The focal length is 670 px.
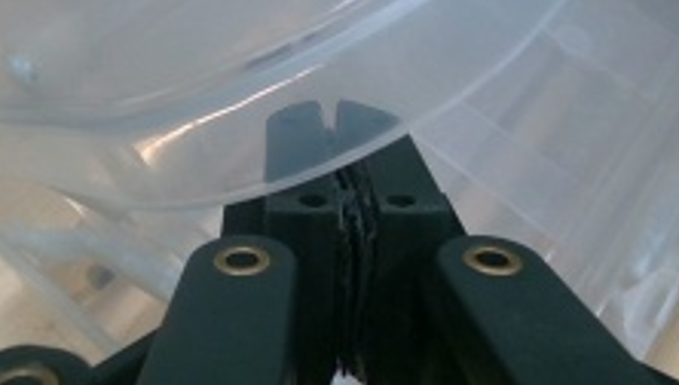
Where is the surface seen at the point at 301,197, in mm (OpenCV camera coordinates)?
(-6, 1, 92)

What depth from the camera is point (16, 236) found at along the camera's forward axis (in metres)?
0.289

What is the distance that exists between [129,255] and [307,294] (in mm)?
225

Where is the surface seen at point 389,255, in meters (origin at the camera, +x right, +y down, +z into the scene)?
(0.006, 0.008, 0.087)

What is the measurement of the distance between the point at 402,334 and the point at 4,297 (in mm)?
241

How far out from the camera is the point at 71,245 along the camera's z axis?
0.291 m

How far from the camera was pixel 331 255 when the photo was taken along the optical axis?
3.45 inches

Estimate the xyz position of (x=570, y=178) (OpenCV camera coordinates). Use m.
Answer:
(0.121, -0.008, 0.364)

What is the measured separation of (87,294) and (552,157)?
0.248 m

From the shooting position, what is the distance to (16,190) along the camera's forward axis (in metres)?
0.299

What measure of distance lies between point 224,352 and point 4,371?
0.021 m

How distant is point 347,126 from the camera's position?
107mm

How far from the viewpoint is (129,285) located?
0.289 metres

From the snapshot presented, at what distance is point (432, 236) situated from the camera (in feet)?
0.287

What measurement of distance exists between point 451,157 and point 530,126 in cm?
5.3

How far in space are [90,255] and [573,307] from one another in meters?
0.259

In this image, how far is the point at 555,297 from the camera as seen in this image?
7.4 cm

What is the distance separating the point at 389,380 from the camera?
0.092m
